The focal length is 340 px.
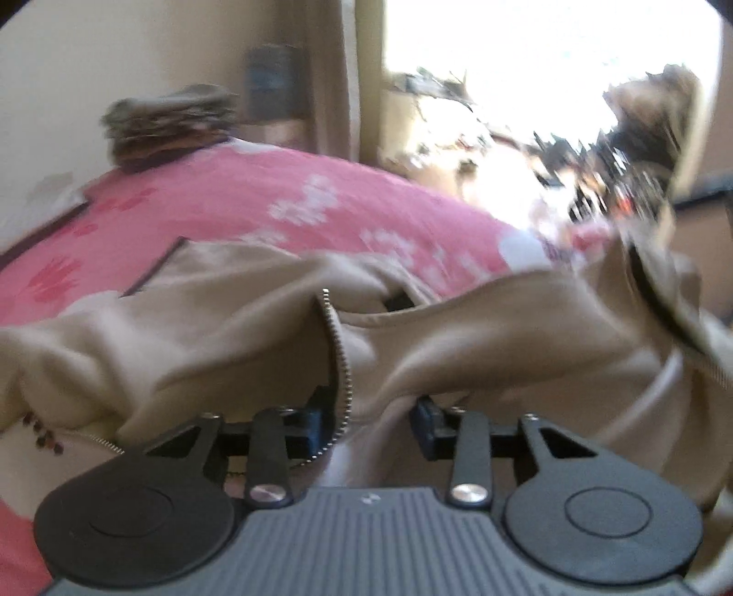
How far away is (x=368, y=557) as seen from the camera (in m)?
0.043

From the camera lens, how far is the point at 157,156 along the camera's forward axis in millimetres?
537

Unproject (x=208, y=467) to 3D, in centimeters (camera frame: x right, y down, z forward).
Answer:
(-3.6, 3.4, 6.6)

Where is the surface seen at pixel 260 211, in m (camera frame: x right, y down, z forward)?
(-0.121, -0.121, 0.366)

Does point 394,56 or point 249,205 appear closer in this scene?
point 249,205

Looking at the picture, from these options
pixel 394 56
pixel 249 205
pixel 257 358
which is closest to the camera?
pixel 257 358

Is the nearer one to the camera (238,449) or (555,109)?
(238,449)

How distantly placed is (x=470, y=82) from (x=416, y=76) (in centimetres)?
29.9

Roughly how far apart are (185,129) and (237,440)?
691 mm

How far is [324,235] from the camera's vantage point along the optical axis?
12.86 inches

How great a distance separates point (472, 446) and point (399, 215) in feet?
1.024

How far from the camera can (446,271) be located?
0.952 ft

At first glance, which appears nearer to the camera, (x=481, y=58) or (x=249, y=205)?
(x=249, y=205)

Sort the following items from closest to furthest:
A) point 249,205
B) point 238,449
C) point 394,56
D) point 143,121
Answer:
point 238,449 → point 249,205 → point 143,121 → point 394,56

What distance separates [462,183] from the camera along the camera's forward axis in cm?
187.3

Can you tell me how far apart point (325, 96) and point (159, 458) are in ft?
5.670

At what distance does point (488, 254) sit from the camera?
0.307 metres

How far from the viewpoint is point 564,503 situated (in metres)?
0.049

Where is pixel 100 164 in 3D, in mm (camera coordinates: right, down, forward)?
(-1136, -645, 1015)

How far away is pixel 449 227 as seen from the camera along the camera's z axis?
0.341 metres

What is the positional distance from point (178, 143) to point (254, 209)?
37.8 cm

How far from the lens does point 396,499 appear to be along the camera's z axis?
56 mm

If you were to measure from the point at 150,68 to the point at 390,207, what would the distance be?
1462 millimetres
